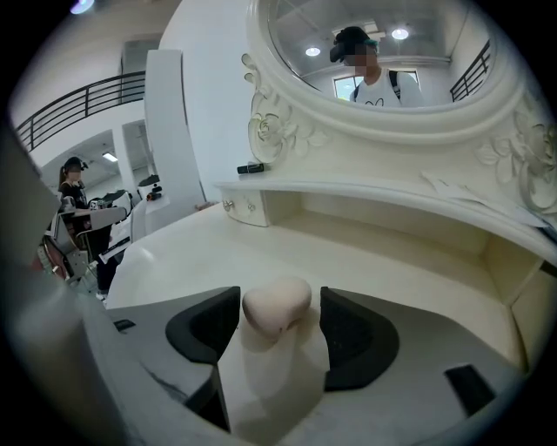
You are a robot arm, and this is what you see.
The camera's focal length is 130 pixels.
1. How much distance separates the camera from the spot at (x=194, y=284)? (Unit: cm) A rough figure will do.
14 cm, roughly.
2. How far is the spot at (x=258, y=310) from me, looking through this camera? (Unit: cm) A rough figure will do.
The camera is 8 cm from the spot at (x=258, y=310).
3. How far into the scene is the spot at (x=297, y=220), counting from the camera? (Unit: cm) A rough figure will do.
25 cm or so.
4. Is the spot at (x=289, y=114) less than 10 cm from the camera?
No
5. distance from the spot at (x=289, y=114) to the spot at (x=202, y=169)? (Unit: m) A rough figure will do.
It comes to 0.74 m.
